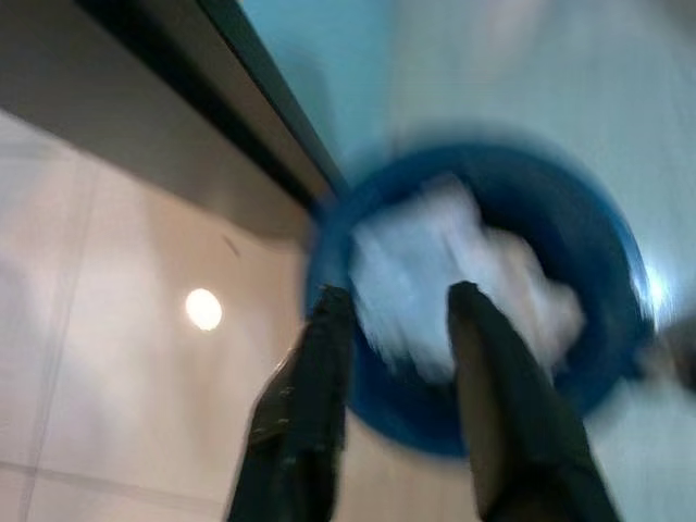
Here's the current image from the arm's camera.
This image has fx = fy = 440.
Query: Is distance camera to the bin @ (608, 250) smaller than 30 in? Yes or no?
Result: yes
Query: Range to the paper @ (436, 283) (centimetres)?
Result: 47.6 cm
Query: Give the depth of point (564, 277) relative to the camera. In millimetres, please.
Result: 439 mm
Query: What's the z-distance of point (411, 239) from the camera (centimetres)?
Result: 48.2 cm
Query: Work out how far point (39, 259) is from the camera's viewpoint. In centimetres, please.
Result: 88.3 cm
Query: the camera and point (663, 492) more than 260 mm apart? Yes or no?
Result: yes
